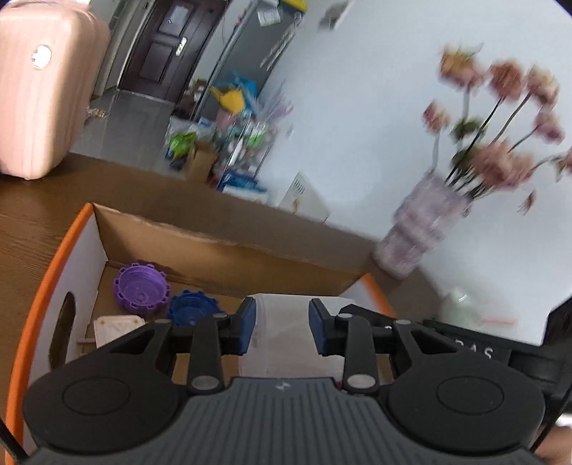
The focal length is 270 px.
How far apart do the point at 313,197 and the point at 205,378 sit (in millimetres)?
1298

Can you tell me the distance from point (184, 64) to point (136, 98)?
944 millimetres

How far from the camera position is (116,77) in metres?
3.06

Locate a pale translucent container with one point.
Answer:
[282,336]

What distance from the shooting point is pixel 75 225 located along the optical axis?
0.535 ft

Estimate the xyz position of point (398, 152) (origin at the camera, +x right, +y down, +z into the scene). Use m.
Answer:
(0.438, -0.314, 0.945)

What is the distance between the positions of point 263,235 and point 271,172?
1470 millimetres

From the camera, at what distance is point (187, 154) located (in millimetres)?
2186

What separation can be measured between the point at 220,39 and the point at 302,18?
189.0 centimetres

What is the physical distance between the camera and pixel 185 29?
311.7cm

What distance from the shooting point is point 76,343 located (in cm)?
13.9

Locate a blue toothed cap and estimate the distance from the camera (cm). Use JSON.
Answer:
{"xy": [190, 307], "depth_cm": 22.7}

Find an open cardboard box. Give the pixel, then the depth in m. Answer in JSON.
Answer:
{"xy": [228, 250], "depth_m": 0.260}

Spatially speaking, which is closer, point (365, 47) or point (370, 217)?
point (370, 217)

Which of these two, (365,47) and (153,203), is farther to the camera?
(365,47)

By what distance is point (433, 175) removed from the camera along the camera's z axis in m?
0.50

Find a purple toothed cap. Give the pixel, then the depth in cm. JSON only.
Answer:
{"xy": [141, 287], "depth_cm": 21.2}

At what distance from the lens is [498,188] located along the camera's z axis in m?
0.32

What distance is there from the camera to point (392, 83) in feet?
3.35

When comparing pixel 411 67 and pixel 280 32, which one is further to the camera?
pixel 280 32

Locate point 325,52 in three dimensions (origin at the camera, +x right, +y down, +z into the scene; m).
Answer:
(0.289, -1.309, 1.606)
